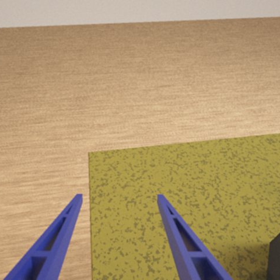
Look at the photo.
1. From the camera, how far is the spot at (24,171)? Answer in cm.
I'd say 134.8 centimetres.
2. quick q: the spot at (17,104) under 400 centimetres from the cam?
yes
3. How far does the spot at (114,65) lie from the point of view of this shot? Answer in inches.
It's about 103.6 inches away.
